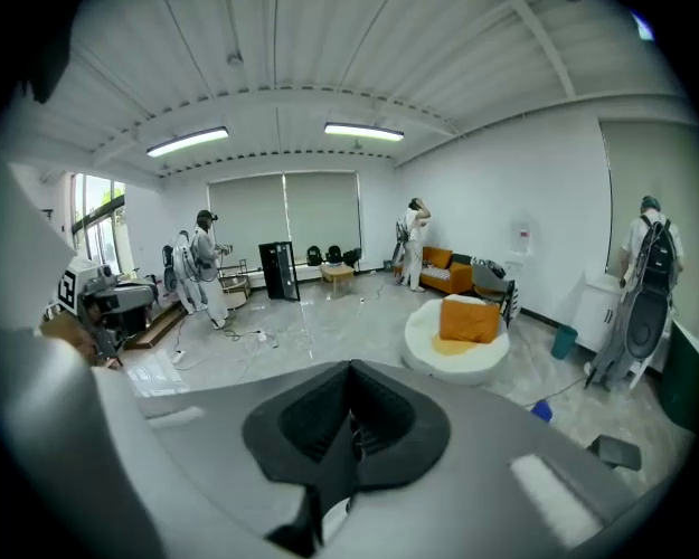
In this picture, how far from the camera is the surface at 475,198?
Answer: 2.17 m
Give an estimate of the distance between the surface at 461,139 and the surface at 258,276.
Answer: 4.82 m
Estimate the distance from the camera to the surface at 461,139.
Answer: 2.03 m
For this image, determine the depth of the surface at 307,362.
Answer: 1.54 m
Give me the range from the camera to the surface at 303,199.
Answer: 3.65 m
